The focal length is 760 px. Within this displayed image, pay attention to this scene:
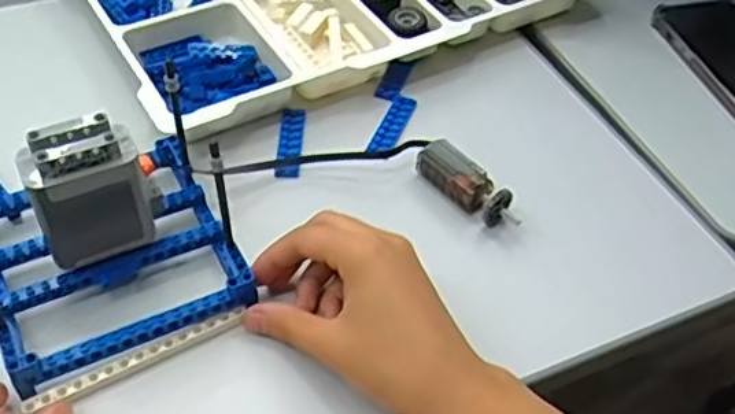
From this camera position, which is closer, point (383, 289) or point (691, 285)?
point (383, 289)

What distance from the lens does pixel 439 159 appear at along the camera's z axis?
48.8cm

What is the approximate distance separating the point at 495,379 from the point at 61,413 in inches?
8.13

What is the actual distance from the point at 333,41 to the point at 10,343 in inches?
12.27

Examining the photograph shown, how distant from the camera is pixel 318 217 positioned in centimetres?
41.5

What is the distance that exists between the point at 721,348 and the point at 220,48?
821 millimetres

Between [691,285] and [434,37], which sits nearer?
[691,285]

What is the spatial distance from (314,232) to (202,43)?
22.8cm

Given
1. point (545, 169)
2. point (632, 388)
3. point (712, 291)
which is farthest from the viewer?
point (632, 388)

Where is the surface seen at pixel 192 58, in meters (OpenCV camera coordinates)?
(-0.124, -0.105, 0.541)

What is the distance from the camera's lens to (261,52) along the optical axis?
0.556m

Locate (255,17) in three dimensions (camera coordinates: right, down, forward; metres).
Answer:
(-0.085, -0.145, 0.582)

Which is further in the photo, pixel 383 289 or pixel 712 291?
pixel 712 291

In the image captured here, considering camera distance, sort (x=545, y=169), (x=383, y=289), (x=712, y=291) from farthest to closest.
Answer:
1. (x=545, y=169)
2. (x=712, y=291)
3. (x=383, y=289)

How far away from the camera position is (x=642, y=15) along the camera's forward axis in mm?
642

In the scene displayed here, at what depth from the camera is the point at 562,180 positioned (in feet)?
1.777

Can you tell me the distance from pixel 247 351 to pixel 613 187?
0.275m

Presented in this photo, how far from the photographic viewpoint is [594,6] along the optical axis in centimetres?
64.1

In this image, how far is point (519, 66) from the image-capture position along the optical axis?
59.5 centimetres

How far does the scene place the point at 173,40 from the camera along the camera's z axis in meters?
0.555

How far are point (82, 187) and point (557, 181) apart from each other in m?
0.323

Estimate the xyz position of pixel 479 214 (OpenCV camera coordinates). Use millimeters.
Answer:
(70, 5, 477)

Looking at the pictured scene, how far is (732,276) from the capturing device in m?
0.460
